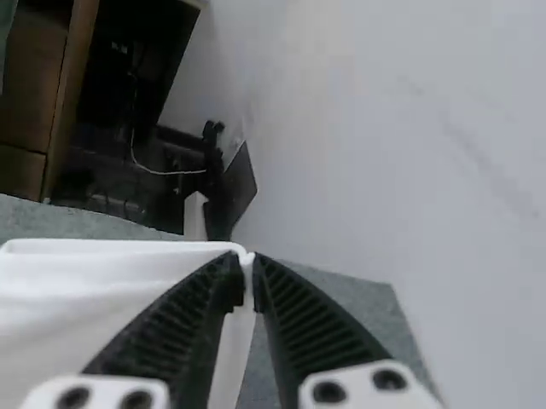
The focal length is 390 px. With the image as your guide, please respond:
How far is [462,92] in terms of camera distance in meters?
0.511

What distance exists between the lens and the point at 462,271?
46.8 centimetres

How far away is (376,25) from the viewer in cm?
68.8

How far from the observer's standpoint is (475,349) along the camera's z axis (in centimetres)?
44.0

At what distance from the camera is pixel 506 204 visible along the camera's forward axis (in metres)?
0.436

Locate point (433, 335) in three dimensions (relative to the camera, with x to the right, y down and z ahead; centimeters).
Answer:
(20.8, 17.1, 49.0)

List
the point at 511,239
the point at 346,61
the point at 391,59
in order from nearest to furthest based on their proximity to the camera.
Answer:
the point at 511,239, the point at 391,59, the point at 346,61

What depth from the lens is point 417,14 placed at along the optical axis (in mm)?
609

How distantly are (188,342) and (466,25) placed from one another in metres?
0.588

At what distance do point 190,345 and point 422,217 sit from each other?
1.637ft

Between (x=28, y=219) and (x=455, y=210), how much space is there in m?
0.489

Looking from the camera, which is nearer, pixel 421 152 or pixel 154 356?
pixel 154 356

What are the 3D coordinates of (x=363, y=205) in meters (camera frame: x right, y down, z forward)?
(0.155, 0.011, 0.635)

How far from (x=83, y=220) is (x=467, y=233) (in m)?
0.447

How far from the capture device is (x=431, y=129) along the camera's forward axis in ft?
1.785

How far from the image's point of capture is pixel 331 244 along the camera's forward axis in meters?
0.685

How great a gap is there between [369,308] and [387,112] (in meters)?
0.308

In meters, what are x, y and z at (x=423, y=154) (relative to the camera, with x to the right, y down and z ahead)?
(0.218, -0.063, 0.547)

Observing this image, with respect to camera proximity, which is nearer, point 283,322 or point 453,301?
point 283,322

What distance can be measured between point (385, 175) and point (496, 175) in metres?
0.175

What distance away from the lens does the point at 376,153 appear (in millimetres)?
628

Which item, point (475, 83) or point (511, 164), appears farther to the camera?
point (475, 83)

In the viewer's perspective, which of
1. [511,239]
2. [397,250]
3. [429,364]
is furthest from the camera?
[397,250]
